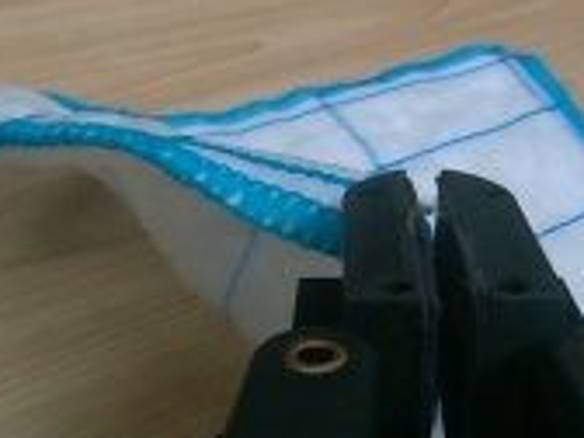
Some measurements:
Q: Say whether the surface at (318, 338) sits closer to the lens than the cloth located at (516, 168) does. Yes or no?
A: yes
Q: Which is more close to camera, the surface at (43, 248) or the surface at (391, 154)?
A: the surface at (43, 248)
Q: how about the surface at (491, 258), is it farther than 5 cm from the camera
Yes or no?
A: yes
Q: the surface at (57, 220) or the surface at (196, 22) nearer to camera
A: the surface at (57, 220)
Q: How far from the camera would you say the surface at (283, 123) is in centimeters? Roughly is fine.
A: about 26 cm
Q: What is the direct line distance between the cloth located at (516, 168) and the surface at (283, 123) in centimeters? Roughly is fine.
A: about 9 cm
